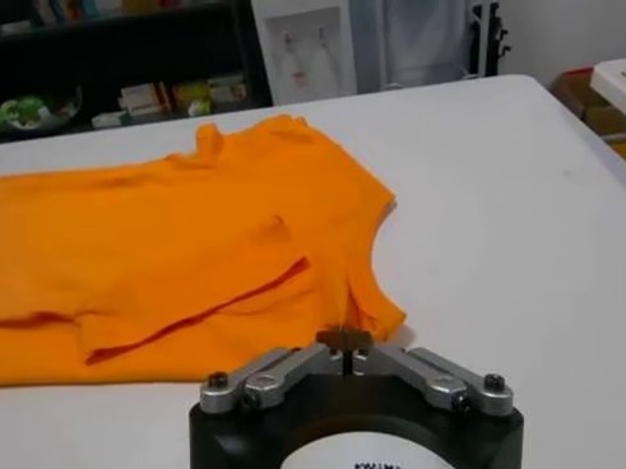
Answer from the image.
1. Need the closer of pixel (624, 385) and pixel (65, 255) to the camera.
pixel (624, 385)
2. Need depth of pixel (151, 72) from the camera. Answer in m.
1.78 m
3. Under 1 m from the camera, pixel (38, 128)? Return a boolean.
false
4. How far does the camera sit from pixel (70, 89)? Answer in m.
1.84 m
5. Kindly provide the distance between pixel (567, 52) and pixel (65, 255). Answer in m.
1.96 m
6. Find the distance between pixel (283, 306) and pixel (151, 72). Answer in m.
1.79 m
